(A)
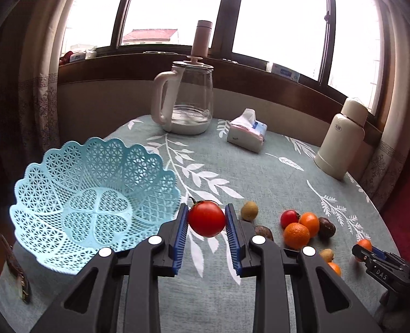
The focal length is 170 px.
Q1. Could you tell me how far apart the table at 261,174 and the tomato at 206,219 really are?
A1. Approx. 252 millimetres.

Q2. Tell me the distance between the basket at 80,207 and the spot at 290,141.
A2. Approx. 606 millimetres.

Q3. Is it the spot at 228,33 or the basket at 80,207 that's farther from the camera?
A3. The spot at 228,33.

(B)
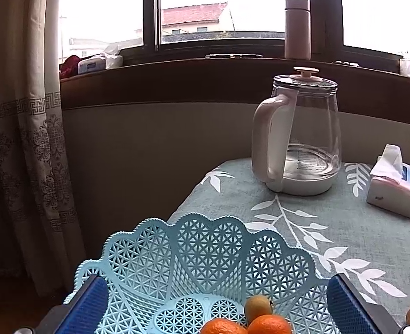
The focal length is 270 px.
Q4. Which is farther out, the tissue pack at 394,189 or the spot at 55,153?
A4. The spot at 55,153.

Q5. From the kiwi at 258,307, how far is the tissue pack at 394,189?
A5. Approx. 316 millimetres.

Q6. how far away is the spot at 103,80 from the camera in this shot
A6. Approx. 771 millimetres.

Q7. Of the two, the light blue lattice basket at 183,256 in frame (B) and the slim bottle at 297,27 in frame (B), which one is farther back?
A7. The slim bottle.

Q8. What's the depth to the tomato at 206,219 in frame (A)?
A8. Approx. 109 millimetres.

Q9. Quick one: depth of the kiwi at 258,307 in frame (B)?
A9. Approx. 205 millimetres.

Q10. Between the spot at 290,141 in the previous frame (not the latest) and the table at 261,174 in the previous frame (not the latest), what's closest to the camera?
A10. The table at 261,174 in the previous frame (not the latest).

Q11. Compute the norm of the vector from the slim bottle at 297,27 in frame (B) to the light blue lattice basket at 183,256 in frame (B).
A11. Approx. 578 millimetres.

